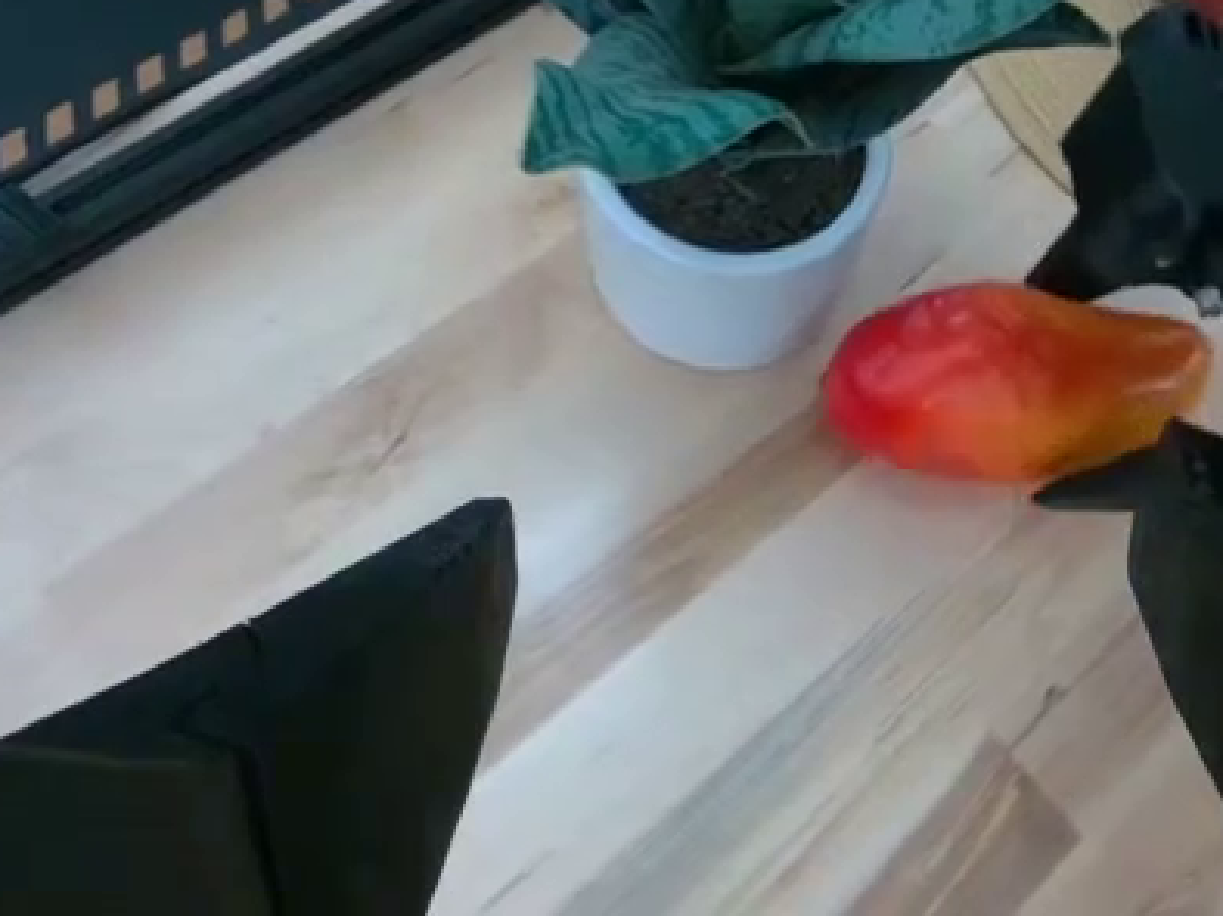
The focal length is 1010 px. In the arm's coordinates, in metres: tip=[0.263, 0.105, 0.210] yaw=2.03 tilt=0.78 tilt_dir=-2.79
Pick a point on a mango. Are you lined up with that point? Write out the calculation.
Mango: at (1010, 380)
Going straight down, the gripper lands at: (692, 727)
Offset right in the picture ≈ 0.088 m
Offset up in the picture ≈ 0.093 m
Picture right, in the arm's axes = (cos(yaw), sin(yaw)) = (cos(2.03), sin(2.03)) = (-0.443, 0.896)
Picture up, in the arm's axes = (-sin(yaw), cos(yaw)) = (-0.896, -0.443)
Move = offset right * picture right + offset up * picture up = 0.088 * (-0.443, 0.896) + 0.093 * (-0.896, -0.443) = (-0.122, 0.038) m
New position = tip + move = (0.263, 0.105) + (-0.122, 0.038) = (0.141, 0.143) m
Length of the move = sqrt((-0.122)^2 + 0.038^2) = 0.128 m
Lined up (within 0.02 m)? 0.128 >= 0.02, so no
